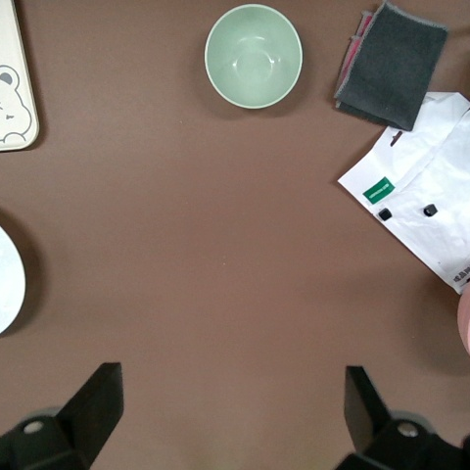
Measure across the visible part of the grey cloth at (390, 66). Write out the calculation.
True size ≈ 10.7 cm
Opposite edges: (357, 53), (428, 81)
Size in pixels = √((428 − 357)² + (81 − 53)²) = 76 px
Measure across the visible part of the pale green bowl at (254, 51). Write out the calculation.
True size ≈ 12.1 cm
Opposite edges: (205, 56), (302, 56)
Size in pixels = 302 − 205 = 97 px
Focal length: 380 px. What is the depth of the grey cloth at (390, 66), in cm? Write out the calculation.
Depth = focal length × true size ÷ size in pixels = 380 × 10.7 ÷ 76 = 53.5 cm
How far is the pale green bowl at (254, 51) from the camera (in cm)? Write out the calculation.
Depth = focal length × true size ÷ size in pixels = 380 × 12.1 ÷ 97 = 47.4 cm
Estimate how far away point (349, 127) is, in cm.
53.8
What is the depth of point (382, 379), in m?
0.62
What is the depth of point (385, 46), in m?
0.50
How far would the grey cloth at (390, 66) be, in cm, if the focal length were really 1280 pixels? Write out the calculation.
Depth = focal length × true size ÷ size in pixels = 1280 × 10.7 ÷ 76 = 180.2 cm
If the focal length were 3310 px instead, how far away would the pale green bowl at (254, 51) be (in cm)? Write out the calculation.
Depth = focal length × true size ÷ size in pixels = 3310 × 12.1 ÷ 97 = 412.9 cm
